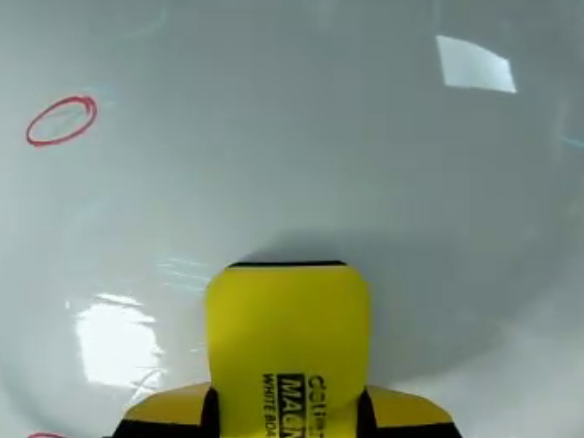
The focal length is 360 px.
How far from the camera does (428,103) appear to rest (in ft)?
0.434

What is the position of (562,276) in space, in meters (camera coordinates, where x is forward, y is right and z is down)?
(0.128, 0.124, 0.025)

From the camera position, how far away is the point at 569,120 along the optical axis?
0.433ft

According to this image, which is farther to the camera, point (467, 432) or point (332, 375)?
point (467, 432)

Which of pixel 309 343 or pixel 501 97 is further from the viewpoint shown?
pixel 501 97

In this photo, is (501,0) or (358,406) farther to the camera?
(501,0)

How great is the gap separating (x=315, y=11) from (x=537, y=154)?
115 mm

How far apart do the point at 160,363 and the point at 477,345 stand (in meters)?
0.129

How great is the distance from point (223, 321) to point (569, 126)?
174 millimetres

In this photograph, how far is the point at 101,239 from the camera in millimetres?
130

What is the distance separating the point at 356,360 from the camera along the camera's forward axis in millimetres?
93

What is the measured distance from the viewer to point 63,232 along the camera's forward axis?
130 millimetres

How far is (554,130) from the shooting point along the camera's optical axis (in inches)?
5.19

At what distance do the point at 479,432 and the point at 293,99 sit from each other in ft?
0.538

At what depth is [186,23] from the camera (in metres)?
0.135

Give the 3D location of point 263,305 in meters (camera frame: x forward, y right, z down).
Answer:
(0.095, -0.008, 0.023)

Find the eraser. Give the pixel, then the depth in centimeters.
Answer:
(290, 379), 9.3 centimeters

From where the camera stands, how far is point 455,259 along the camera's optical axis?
0.423 feet
